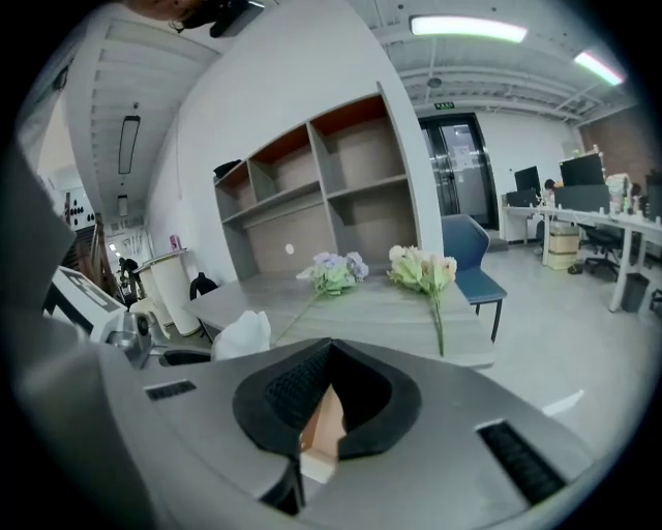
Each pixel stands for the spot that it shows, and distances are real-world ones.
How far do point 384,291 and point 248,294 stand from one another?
0.48m

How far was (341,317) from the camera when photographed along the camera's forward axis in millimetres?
296

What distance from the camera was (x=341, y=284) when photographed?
389 millimetres

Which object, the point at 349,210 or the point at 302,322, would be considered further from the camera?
the point at 349,210

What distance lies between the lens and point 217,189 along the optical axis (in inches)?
27.09

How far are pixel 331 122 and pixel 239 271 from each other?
842mm

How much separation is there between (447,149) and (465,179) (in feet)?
2.26

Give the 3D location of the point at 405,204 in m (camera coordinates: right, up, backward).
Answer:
(0.252, 0.193, -0.496)

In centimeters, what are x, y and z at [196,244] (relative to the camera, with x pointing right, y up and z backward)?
(-131.1, 14.6, -120.2)

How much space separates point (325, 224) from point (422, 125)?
350.7cm

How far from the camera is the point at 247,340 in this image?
11.3cm

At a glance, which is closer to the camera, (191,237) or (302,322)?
(302,322)

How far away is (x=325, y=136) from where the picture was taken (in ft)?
1.71

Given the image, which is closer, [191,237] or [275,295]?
[275,295]

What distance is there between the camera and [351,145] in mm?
508

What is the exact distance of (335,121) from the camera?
44.4 centimetres

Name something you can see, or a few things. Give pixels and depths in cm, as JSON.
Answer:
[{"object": "blue chair", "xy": [468, 255], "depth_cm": 90.2}]

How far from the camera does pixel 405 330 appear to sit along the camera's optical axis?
0.22 m
